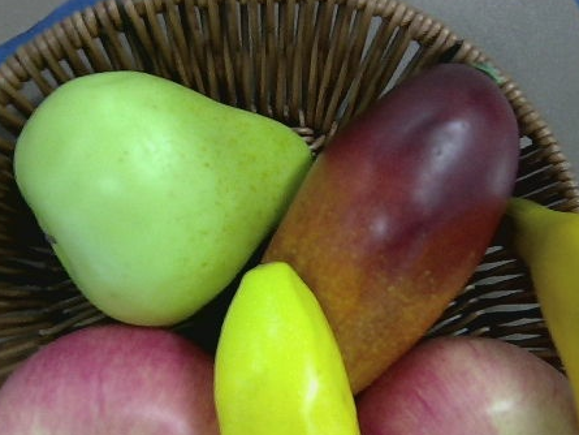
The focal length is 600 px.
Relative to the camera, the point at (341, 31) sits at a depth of 8 in.
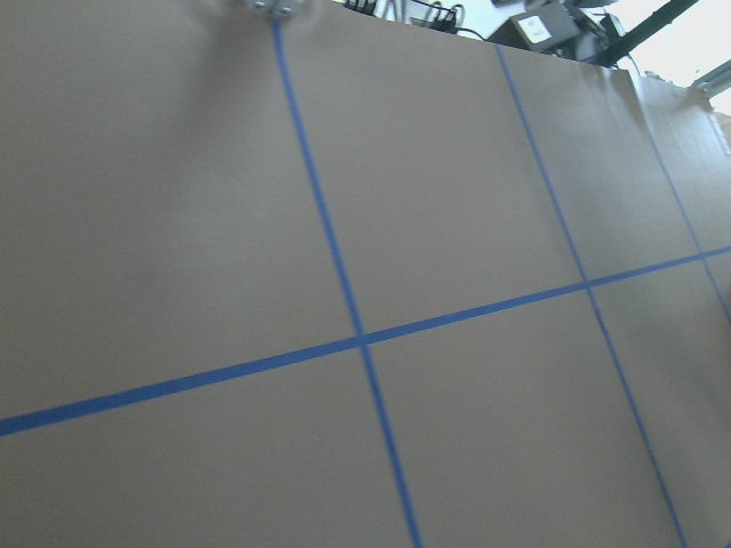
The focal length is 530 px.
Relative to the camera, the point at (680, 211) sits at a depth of 39 in.
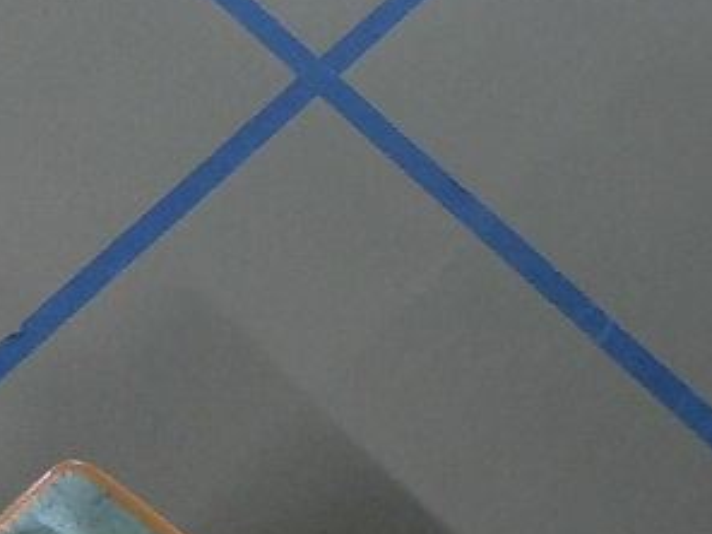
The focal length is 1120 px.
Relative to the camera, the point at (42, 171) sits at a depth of 16 in.
